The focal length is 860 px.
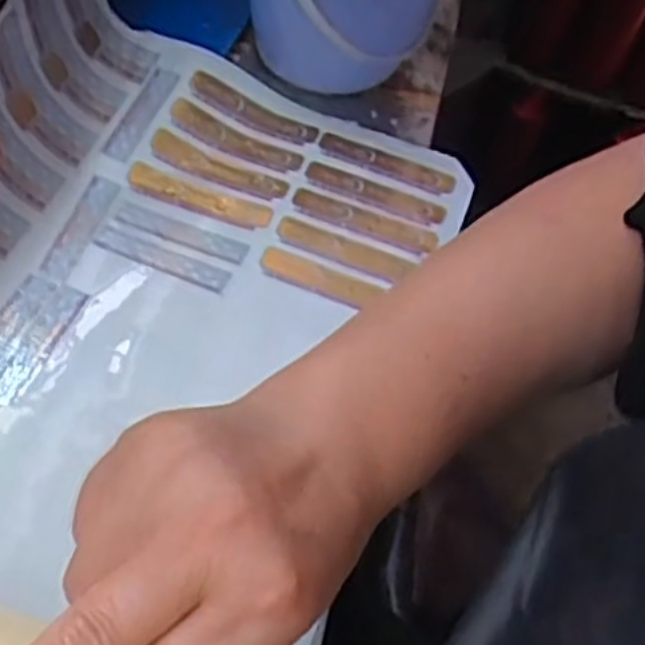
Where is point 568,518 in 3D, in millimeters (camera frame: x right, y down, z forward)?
(77, 63, 277)

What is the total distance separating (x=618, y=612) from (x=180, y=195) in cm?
37.7

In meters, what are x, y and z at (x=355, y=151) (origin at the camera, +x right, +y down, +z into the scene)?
(0.020, -0.112, 0.588)

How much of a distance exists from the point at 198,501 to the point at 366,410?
3.35 inches

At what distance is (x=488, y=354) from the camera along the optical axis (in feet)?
1.047

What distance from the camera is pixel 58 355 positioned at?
0.445 meters

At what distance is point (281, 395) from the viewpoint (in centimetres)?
28.9

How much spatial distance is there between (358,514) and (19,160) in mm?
336

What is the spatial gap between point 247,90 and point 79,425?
0.916 ft

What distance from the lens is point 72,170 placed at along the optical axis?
524 millimetres

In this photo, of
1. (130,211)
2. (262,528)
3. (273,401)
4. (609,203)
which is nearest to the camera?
(262,528)

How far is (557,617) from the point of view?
25.0cm

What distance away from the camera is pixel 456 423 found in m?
0.308

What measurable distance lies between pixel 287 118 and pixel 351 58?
56mm

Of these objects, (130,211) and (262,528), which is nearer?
(262,528)

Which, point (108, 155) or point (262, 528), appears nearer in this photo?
point (262, 528)

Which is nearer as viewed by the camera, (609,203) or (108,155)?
(609,203)

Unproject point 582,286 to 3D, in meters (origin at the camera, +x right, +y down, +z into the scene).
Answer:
(0.098, -0.013, 0.343)

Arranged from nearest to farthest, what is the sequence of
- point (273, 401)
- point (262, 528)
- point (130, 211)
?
point (262, 528)
point (273, 401)
point (130, 211)

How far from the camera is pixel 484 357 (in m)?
0.318

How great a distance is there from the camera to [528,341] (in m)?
0.332

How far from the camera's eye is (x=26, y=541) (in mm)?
374

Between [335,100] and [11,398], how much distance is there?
1.040 ft
